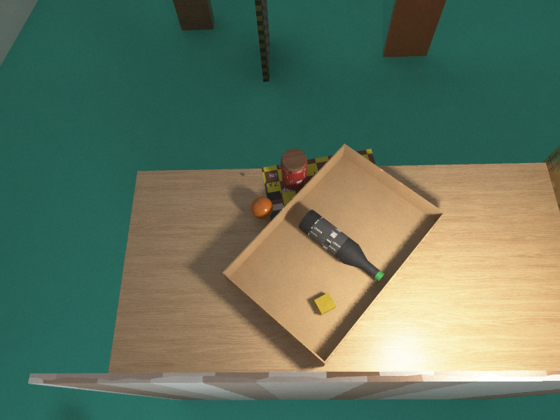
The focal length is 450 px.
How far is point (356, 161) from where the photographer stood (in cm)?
156.5

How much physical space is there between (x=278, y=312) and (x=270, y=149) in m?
1.50

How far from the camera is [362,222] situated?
59.03 inches

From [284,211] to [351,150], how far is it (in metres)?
0.32

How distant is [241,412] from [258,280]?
3.355ft

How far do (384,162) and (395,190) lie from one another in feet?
3.86

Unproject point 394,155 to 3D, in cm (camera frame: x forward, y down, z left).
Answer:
(267.4, -32.1, -67.7)

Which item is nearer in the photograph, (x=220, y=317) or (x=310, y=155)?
(x=220, y=317)

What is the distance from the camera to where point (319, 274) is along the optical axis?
143.2cm

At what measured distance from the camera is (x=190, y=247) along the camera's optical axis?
1.49 m

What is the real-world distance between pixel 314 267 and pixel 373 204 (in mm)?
299

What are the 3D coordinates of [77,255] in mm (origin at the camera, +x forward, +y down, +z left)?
(2491, 249, 1117)

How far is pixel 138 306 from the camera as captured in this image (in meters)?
1.42

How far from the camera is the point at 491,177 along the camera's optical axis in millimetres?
1553

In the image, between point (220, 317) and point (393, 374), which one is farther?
point (220, 317)

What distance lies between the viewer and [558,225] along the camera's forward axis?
147.4 centimetres

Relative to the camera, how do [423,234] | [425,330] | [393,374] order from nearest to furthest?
1. [393,374]
2. [425,330]
3. [423,234]

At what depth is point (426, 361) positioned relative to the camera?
4.320ft

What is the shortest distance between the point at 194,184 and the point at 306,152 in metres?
1.24

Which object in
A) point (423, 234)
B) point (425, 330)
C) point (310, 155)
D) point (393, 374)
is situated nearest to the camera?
point (393, 374)

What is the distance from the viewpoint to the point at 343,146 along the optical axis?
153.8cm

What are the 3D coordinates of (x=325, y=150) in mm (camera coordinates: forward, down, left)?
(2708, -359, -270)

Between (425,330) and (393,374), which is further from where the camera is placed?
(425,330)
